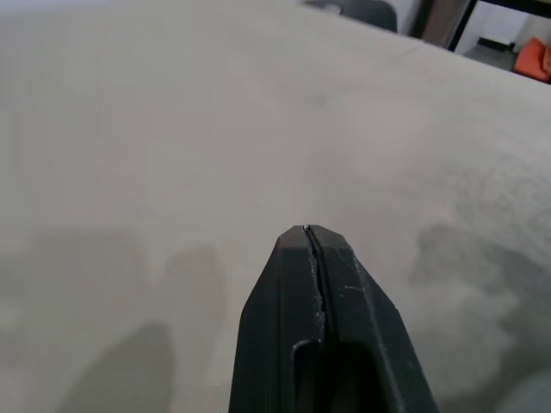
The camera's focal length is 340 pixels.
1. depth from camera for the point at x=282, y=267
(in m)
Somewhere near 0.073 m.
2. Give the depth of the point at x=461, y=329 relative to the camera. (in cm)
Approximately 16.5 cm.
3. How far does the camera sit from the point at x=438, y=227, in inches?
Approximately 8.3 in.
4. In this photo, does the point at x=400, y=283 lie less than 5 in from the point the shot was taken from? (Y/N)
N.
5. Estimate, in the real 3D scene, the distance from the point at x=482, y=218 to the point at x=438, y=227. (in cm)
Roughly 3.7 cm.
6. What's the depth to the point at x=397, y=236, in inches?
The point at x=397, y=236 sits about 8.0 in away.
